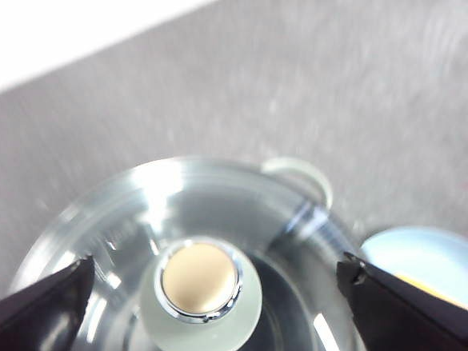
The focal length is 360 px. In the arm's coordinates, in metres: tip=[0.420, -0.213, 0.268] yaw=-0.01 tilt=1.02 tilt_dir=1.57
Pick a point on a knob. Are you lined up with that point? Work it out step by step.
Knob: at (200, 300)
Going straight down, the gripper lands at: (220, 322)
Gap right in the picture ≈ -0.010 m
Gap up in the picture ≈ 0.010 m
Picture right, in the arm's axes = (cos(yaw), sin(yaw)) = (cos(-0.01), sin(-0.01)) = (1.000, -0.010)
Picture up, in the arm's axes = (-sin(yaw), cos(yaw)) = (0.010, 1.000)
Move = gap right × picture right + gap up × picture up = -0.010 × (1.000, -0.010) + 0.010 × (0.010, 1.000) = (-0.010, 0.010) m
Goal = tip + move = (0.420, -0.213) + (-0.010, 0.010) = (0.410, -0.203) m
Distance to move = √((-0.010)² + 0.010²) = 0.014 m
Lined up (within 0.02 m)? 0.014 < 0.02, so yes
